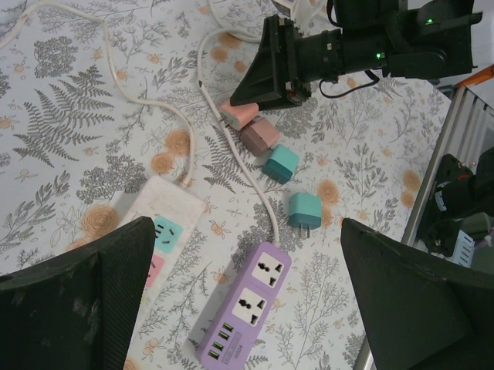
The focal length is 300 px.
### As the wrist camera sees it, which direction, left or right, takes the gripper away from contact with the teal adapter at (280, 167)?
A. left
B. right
A.

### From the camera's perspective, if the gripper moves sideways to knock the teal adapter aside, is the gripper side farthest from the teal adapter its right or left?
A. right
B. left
B.

